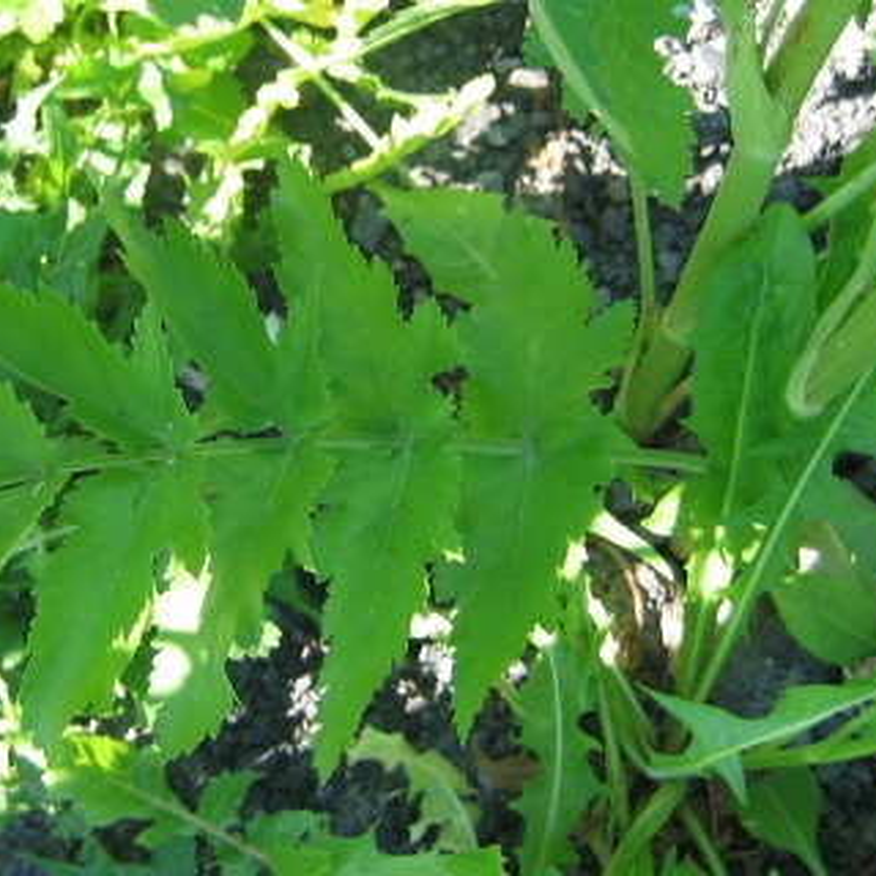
### what depth is the narrow leaf located at (748, 357) at
In cm, please. Format: JSON
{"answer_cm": 56.2}

### what depth is the wild parsnip leaf located at (368, 474) at
In cm, please. Format: JSON
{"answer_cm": 49.4}

### what depth is the green plant stem located at (767, 559) at
In cm, please. Format: JSON
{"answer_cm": 57.3}

### what depth is point (543, 433) at
In cm, please. Format: JSON
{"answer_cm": 51.8}

### what depth is point (368, 346) at
In cm, please. Format: JSON
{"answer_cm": 49.7}

### what depth is point (735, 220) at
In cm, please. Format: JSON
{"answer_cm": 55.3}

### Check: point (767, 266) nearer than 20 cm to camera? Format: JSON
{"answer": false}

